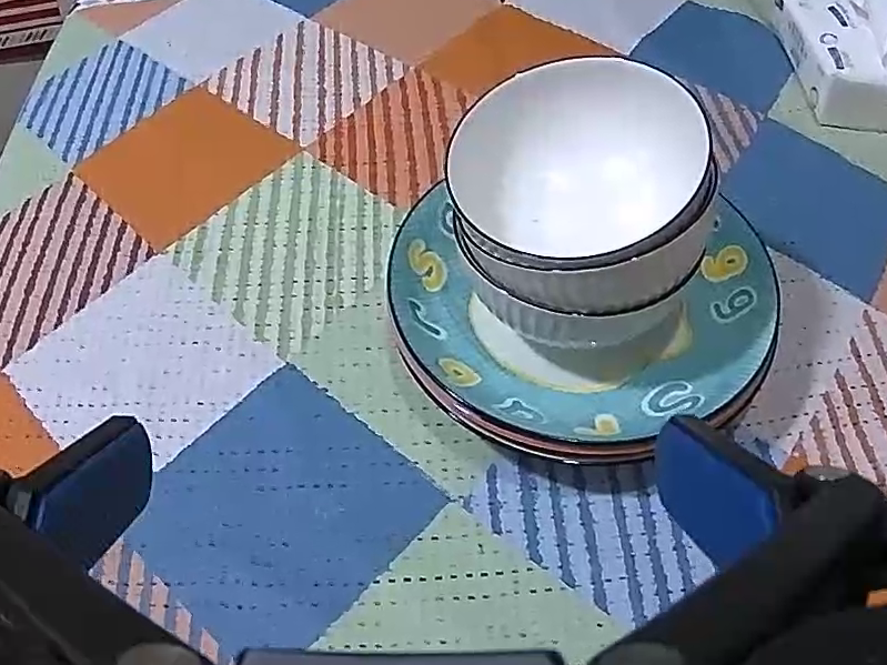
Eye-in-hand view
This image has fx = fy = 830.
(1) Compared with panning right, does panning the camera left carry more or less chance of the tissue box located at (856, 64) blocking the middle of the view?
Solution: less
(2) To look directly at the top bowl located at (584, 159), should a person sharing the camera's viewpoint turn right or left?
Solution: right
